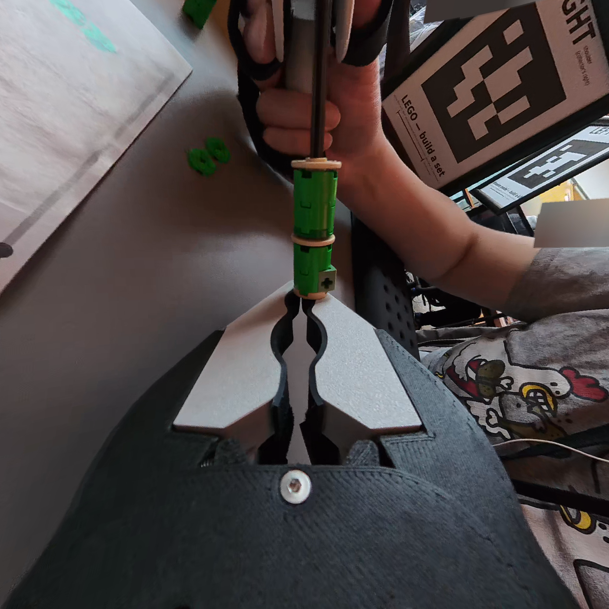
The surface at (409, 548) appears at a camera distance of 4 centimetres.
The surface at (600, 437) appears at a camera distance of 22 centimetres.
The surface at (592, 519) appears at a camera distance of 20 centimetres.
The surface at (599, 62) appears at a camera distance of 36 centimetres.
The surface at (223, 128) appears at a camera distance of 18 centimetres.
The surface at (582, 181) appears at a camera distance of 469 centimetres.
